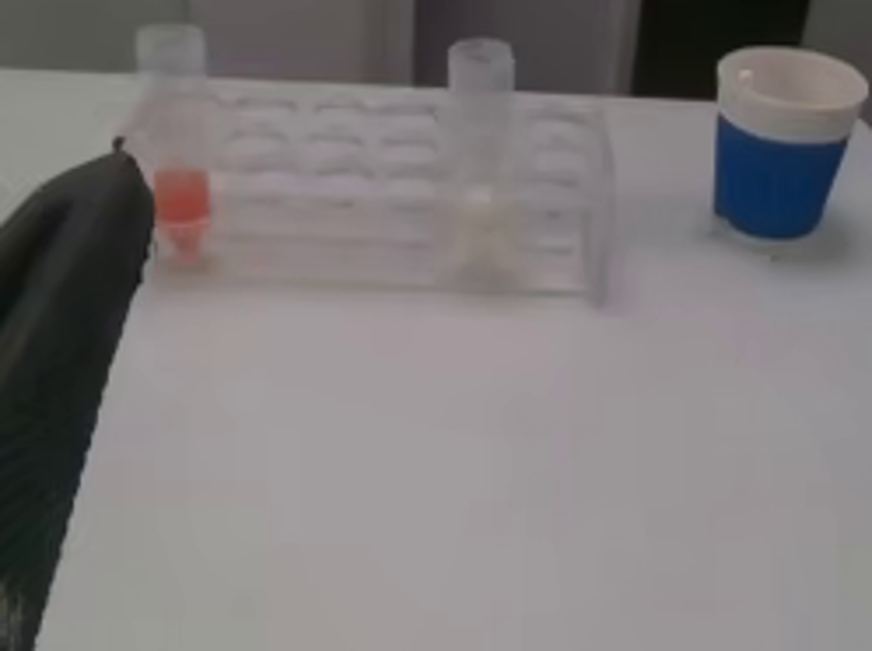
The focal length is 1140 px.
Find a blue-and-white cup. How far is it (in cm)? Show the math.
Position in the image: (789, 89)
Opposite edges: (786, 240), (794, 51)
Span in pixels = √((794 − 786)² + (240 − 51)²) = 189 px
Physical span ≈ 10.1 cm
Distance = focal length × physical span ÷ span in pixels = 1140 × 10.1 ÷ 189 = 60.9 cm
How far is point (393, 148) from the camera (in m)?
0.582
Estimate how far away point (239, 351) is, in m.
0.520
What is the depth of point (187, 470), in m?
0.456
